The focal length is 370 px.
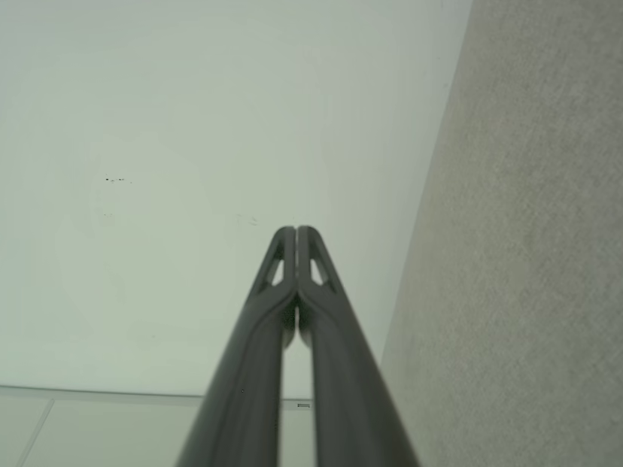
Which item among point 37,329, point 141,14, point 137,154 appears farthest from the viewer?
point 37,329

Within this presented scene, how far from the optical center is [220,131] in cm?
48.0

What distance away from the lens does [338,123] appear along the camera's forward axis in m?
0.489

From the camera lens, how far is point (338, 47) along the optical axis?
44.6cm

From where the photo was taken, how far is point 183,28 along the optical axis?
42.1 centimetres

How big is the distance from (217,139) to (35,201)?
306mm

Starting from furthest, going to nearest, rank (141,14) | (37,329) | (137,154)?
1. (37,329)
2. (137,154)
3. (141,14)

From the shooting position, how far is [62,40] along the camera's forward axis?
0.436 meters

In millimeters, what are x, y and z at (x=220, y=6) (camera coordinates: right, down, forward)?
(-107, -268, 414)

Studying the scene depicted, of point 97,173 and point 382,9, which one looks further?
point 97,173

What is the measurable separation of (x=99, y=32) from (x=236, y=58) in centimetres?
17.6

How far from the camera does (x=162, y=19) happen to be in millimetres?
418

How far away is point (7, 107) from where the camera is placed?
1.528ft

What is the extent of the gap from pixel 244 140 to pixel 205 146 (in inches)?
2.26

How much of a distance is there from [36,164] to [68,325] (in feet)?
1.024

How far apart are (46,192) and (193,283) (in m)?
0.264

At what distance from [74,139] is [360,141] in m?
0.402

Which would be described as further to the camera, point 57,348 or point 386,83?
point 57,348

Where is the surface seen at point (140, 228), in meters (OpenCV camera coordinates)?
(-0.271, -0.008, 0.571)

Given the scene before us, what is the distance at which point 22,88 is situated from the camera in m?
0.458

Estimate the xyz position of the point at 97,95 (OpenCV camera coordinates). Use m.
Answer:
(-0.286, -0.184, 0.466)

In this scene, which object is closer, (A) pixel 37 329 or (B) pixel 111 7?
(B) pixel 111 7

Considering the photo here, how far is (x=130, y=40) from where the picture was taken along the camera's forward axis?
42.9 cm
